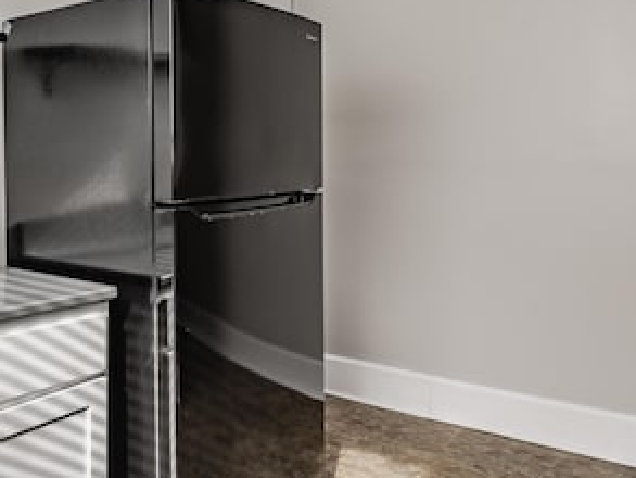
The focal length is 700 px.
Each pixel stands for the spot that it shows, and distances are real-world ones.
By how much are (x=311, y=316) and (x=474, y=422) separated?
133 cm

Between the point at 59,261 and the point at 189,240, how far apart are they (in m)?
0.46

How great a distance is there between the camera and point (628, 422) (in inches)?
120

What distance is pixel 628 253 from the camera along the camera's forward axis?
9.82 feet

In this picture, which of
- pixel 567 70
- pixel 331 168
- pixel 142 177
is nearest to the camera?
pixel 142 177

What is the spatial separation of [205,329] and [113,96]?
2.09 feet

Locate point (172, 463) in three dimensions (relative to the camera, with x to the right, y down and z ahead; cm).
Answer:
(-36, 54, 174)

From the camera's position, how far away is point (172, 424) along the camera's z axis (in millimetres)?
1728

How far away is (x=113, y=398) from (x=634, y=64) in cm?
231

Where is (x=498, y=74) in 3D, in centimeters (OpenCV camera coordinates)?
(75, -71, 313)

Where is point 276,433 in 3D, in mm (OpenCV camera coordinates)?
(-132, 552, 2109)

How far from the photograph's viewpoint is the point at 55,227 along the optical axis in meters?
1.90

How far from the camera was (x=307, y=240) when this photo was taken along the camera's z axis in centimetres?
225

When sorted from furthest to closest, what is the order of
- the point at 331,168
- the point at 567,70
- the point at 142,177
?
1. the point at 331,168
2. the point at 567,70
3. the point at 142,177

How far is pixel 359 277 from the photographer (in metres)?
3.56

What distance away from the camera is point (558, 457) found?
307cm

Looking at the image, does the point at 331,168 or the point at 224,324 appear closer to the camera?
the point at 224,324

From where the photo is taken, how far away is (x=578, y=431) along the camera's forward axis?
10.3ft

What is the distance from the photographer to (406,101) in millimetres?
3343

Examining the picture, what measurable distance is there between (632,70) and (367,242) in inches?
52.2

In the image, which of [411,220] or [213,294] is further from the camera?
[411,220]

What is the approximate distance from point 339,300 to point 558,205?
1.12 meters

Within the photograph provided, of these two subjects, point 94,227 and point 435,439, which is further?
point 435,439
